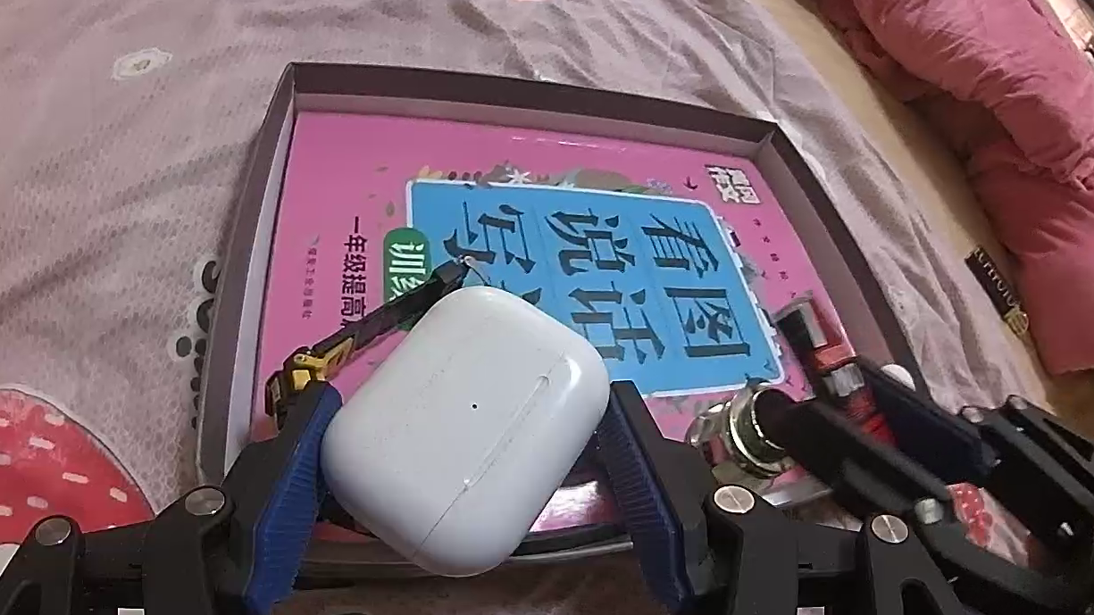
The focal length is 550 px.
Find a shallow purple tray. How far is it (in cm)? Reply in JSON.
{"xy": [530, 94], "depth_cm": 28.8}
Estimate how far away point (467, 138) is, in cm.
28.5
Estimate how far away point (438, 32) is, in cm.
35.5
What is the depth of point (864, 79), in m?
0.582
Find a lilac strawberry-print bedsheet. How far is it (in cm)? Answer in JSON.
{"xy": [217, 40], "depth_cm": 29.9}
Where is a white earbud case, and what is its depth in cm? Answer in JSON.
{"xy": [476, 442], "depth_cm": 9.6}
